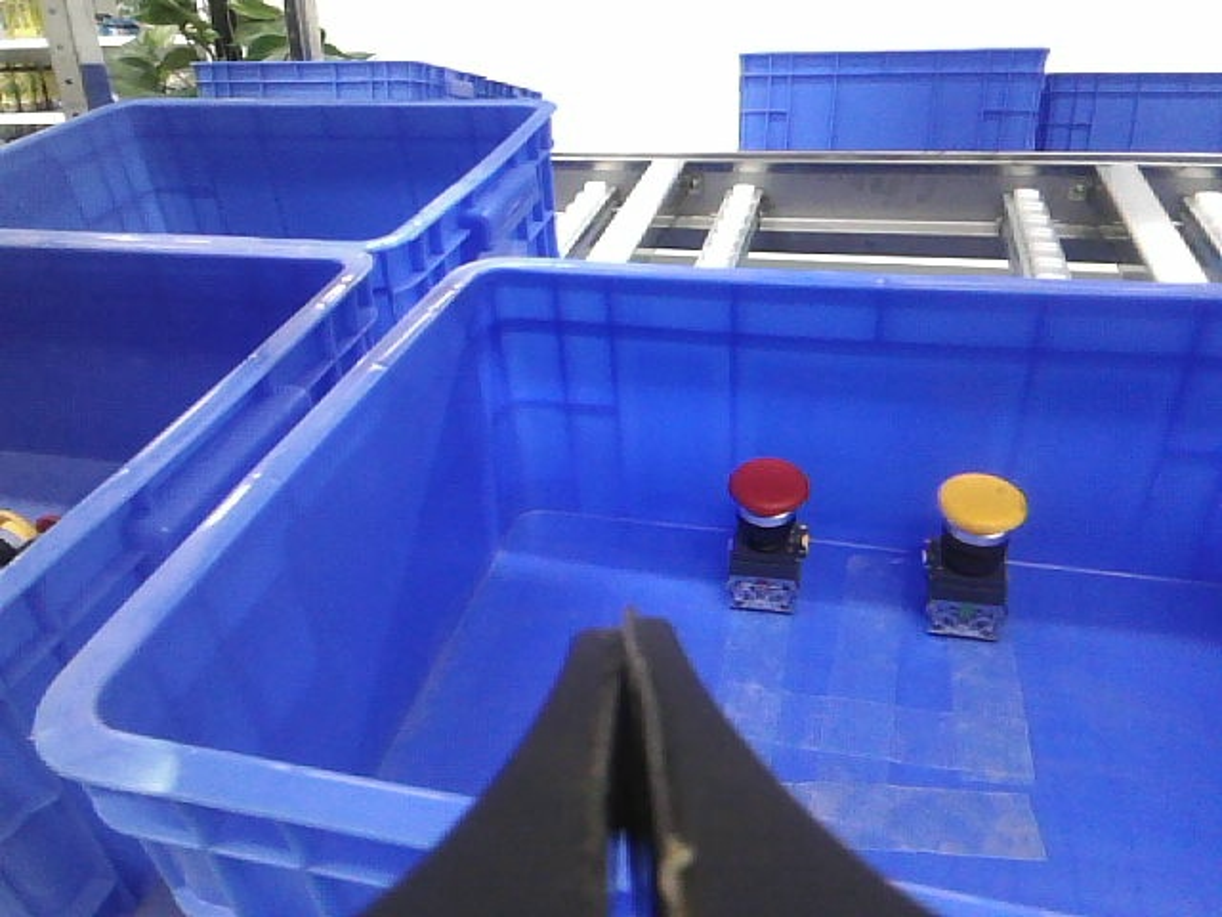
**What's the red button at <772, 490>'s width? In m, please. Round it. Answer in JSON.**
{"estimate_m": 0.04}

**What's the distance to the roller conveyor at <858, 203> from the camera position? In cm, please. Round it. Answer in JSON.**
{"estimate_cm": 89}

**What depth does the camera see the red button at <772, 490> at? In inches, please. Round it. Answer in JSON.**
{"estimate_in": 17}

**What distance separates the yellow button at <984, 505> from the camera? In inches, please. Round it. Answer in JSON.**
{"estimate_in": 16}

